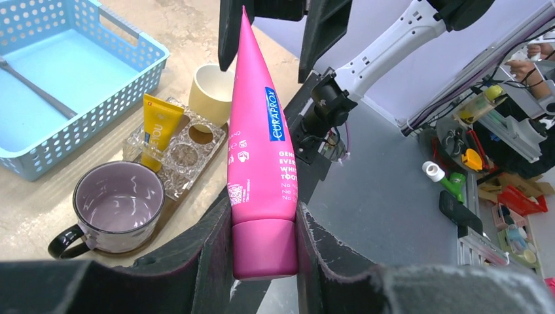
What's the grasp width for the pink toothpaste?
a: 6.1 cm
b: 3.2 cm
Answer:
b: 3.2 cm
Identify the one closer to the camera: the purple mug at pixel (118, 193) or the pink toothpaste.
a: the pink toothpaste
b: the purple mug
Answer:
a: the pink toothpaste
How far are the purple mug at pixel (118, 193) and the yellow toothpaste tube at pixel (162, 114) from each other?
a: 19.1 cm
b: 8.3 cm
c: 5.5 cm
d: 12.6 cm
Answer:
d: 12.6 cm
